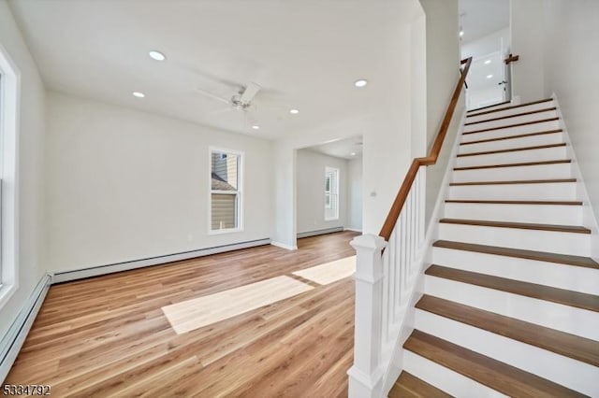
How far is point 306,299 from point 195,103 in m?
3.35

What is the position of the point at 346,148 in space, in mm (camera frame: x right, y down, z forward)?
(1337, -1443, 6336)

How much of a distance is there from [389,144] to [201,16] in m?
2.72

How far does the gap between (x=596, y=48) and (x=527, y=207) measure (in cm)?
116

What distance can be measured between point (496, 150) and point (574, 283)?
1.59 meters

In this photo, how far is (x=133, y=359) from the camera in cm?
177

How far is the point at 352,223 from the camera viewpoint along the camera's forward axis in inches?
324

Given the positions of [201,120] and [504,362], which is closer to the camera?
[504,362]

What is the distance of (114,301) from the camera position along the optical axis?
8.90 ft

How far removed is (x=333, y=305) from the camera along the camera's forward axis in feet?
8.57

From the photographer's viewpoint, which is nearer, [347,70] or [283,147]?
[347,70]

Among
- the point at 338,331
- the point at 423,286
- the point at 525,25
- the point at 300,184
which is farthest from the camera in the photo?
the point at 300,184

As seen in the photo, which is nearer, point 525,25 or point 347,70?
point 347,70

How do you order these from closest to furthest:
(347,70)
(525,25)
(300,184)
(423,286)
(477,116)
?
1. (423,286)
2. (347,70)
3. (477,116)
4. (525,25)
5. (300,184)

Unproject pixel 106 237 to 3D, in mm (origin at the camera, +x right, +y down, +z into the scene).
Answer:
(-3065, 616, 3551)

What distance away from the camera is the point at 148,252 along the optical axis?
3961 mm

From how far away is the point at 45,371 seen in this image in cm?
164

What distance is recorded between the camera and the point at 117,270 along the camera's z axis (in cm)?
365

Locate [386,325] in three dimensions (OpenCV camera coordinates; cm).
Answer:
(53, 78, 137)

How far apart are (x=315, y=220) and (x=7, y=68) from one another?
640 cm

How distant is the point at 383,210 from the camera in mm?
3398

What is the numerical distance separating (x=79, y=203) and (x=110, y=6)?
2.89 meters

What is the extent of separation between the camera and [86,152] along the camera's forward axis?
11.1 feet
